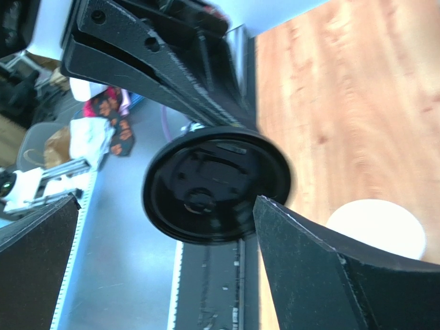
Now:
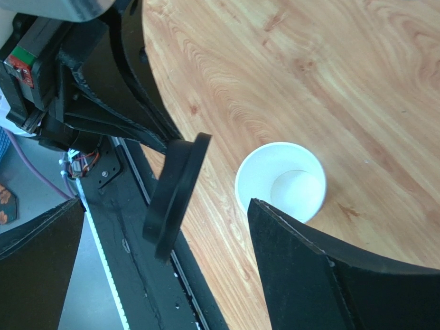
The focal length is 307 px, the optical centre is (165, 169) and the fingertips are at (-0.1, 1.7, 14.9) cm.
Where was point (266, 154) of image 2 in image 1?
[372, 207]
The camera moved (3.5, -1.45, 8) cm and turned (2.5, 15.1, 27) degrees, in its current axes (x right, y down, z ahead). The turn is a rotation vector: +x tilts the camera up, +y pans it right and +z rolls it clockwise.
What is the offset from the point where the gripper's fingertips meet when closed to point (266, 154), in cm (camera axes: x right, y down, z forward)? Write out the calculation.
Same point in image 1: (372, 207)
Lens distortion: small
Without the rotation = (372, 207) rotated by (-2.5, -15.1, -27) degrees = (271, 146)
Disparity in y = 146 − 154 = -8 px, too small to triangulate
Depth ≈ 33.5 cm
Right of the camera = (x − centre x) × depth / focal length = (266 − 165) × 33.5 / 307 = 11.0 cm
Down from the camera = (y − centre y) × depth / focal length = (154 − 169) × 33.5 / 307 = -1.6 cm
Offset = (right, down, depth) − fingertips = (11.0, -1.6, 33.5) − (-0.1, 1.7, 14.9) = (11.1, -3.3, 18.6) cm
Is that point where the fingertips would close? no
